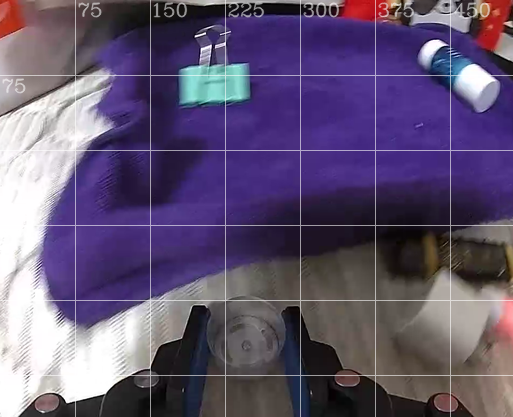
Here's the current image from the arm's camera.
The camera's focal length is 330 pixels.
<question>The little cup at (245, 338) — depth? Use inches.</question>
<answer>4.6 inches.</answer>
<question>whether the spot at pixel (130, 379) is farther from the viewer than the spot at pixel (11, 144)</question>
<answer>No.</answer>
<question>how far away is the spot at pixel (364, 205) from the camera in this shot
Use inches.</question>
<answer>4.9 inches.</answer>
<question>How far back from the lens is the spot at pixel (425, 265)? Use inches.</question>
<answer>5.3 inches.</answer>
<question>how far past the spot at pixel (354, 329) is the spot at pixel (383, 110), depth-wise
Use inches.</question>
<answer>3.6 inches.</answer>
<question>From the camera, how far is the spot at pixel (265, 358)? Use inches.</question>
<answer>4.5 inches.</answer>
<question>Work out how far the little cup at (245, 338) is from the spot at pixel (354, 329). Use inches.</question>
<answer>1.8 inches.</answer>
